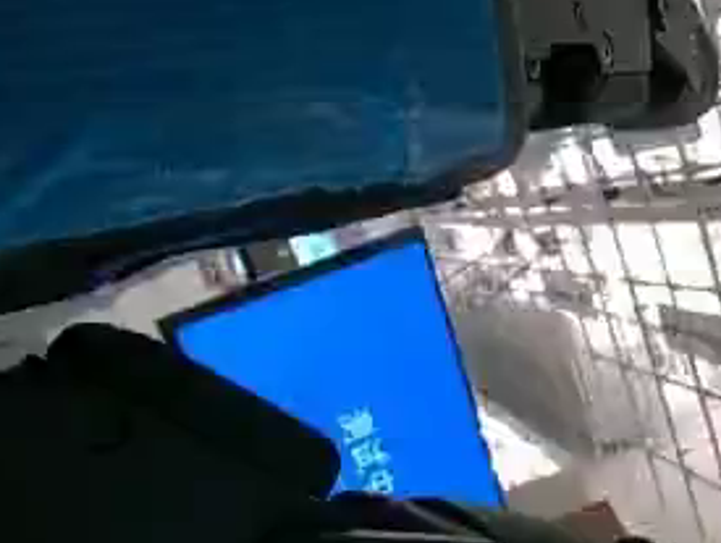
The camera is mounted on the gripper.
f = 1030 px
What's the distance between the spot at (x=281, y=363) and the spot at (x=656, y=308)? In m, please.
4.07 meters
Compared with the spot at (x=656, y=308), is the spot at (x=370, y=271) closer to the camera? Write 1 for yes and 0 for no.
1
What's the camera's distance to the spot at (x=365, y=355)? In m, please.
1.44 meters
